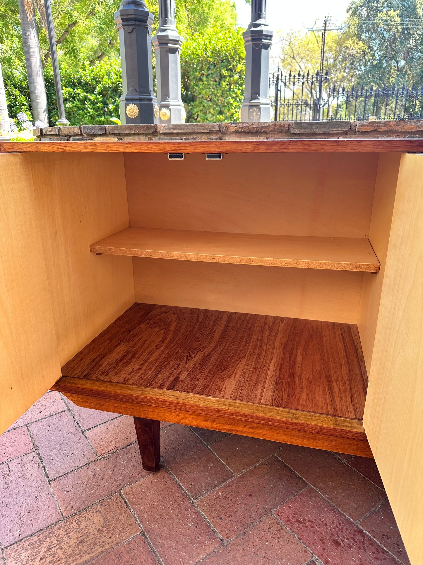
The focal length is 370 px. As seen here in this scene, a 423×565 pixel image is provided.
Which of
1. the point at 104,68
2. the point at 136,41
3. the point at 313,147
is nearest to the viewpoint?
the point at 313,147

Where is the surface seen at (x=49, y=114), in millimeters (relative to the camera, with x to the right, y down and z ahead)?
(-5076, -5260, 11594)

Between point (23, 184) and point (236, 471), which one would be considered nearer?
point (23, 184)

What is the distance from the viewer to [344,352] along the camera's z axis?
1.36 metres

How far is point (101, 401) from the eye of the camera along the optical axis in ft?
3.92

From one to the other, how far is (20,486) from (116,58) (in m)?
15.6

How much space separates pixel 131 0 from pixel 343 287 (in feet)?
15.7

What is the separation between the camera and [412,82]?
11.3 m

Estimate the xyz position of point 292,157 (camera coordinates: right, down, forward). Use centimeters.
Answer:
(30, -47, 138)

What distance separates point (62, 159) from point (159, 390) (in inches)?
31.0

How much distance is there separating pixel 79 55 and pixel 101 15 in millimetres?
1578

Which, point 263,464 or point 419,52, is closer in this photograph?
point 263,464

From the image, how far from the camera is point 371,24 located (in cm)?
1180

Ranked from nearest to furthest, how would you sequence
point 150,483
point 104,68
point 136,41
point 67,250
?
1. point 67,250
2. point 150,483
3. point 136,41
4. point 104,68

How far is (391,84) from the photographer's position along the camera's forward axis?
1145cm

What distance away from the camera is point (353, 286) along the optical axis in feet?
4.91

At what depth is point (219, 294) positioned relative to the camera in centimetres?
168

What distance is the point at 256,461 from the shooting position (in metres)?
1.56

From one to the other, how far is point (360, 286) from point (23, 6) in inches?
502

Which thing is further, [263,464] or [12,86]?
[12,86]

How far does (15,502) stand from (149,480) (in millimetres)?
497

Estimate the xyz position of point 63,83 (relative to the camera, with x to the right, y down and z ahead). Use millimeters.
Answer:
(-4380, -5886, 10914)

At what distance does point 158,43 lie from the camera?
5715 mm
